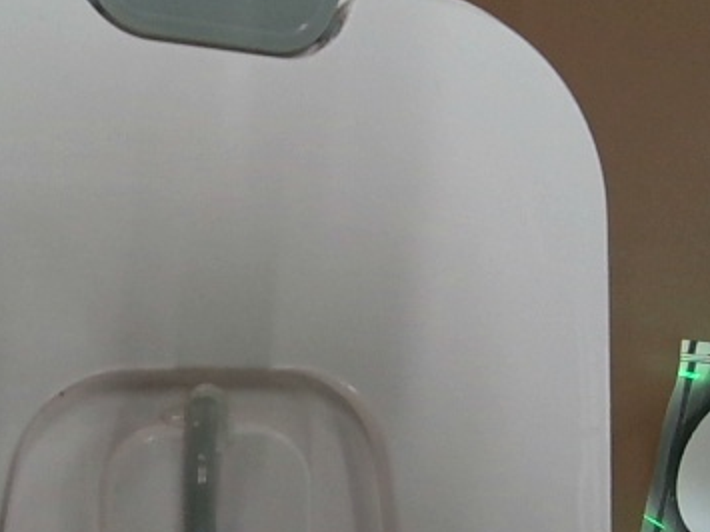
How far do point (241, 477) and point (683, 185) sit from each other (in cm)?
56.3

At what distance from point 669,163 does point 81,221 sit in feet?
1.874

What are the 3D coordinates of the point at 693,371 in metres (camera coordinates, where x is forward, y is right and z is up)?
(0.697, 0.286, -0.091)

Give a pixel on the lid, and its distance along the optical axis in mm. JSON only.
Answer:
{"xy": [107, 217], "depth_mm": 191}

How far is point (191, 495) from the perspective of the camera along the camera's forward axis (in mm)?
163

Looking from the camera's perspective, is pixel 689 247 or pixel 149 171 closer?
pixel 149 171

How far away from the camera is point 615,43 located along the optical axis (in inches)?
24.66

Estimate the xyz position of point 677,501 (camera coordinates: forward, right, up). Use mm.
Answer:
(706, 282, -208)

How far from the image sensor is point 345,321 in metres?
0.213

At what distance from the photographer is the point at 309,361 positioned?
0.693 feet

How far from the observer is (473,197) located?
0.218m

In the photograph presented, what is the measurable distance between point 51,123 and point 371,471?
0.407 feet

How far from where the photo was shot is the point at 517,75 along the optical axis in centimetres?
21.9

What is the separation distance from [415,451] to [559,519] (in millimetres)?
43

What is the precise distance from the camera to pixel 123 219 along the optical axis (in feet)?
0.631

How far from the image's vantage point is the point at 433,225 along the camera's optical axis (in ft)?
0.713

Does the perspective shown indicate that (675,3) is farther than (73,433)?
Yes

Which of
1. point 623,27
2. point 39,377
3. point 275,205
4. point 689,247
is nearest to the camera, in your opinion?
point 39,377
